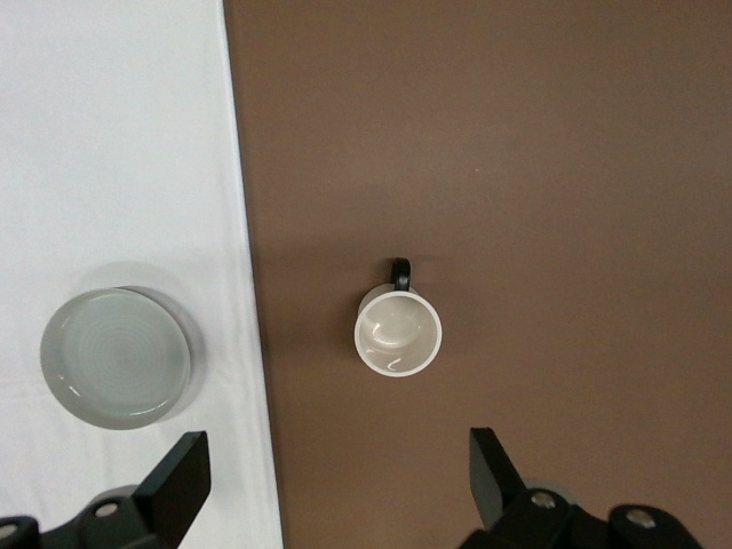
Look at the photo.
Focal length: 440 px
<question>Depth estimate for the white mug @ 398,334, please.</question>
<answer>~22.3 inches</answer>
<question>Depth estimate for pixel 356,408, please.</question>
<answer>~23.0 inches</answer>
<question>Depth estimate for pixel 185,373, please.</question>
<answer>~22.3 inches</answer>
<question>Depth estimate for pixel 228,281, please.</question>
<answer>~21.9 inches</answer>
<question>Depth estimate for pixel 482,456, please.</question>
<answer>~5.1 inches</answer>
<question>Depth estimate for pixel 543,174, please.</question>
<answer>~21.3 inches</answer>
